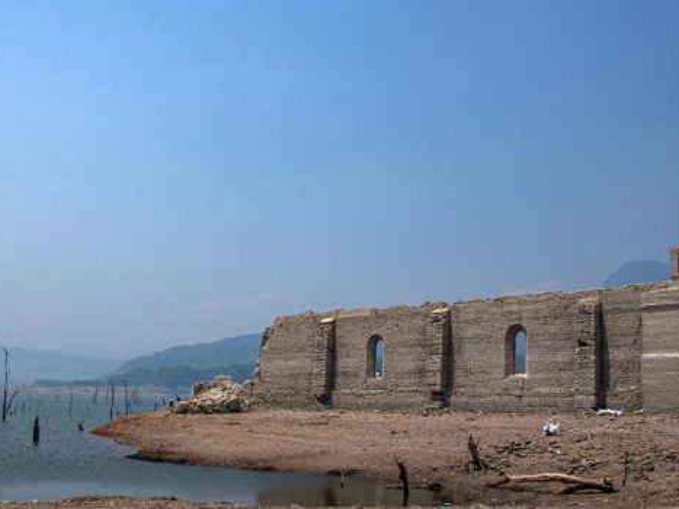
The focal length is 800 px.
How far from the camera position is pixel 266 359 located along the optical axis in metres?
40.8

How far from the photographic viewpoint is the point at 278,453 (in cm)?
2829

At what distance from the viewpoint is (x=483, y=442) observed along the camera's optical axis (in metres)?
25.6

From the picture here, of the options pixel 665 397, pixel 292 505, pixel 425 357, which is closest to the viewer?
pixel 292 505

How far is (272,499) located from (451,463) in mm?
5909

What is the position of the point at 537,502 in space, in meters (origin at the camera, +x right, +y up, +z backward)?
(4.62, -5.83, -19.08)

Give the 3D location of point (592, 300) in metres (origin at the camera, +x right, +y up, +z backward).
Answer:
(9.10, -1.66, -29.49)

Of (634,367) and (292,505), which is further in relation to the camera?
(634,367)

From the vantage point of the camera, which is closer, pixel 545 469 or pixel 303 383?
pixel 545 469

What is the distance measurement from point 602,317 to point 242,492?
584 inches

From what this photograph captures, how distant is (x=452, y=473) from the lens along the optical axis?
76.1ft

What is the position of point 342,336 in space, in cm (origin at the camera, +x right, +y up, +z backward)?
(11, -391, -3796)

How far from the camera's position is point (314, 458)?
27.1 m

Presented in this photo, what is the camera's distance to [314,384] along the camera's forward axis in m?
38.0

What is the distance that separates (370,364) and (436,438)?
9.48 m

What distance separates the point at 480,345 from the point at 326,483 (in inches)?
437

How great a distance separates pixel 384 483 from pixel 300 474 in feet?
11.0

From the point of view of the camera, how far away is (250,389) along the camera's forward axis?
135 ft

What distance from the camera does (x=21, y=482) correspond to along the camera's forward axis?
82.1 feet

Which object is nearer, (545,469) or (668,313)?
(545,469)

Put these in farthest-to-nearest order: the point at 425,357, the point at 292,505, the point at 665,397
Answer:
the point at 425,357 → the point at 665,397 → the point at 292,505

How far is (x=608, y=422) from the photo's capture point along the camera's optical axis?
2628 cm

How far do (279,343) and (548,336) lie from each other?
15024mm
